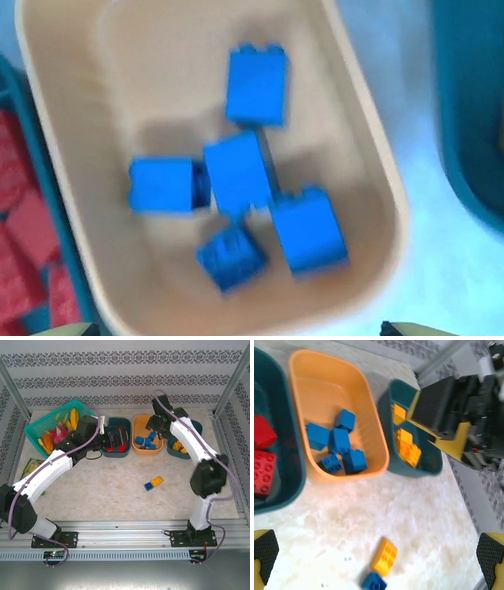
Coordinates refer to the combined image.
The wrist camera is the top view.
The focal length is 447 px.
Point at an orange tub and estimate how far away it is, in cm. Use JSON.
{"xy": [48, 69], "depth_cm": 26.6}
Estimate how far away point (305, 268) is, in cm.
23.7
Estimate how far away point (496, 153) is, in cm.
24.0
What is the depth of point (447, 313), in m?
0.250
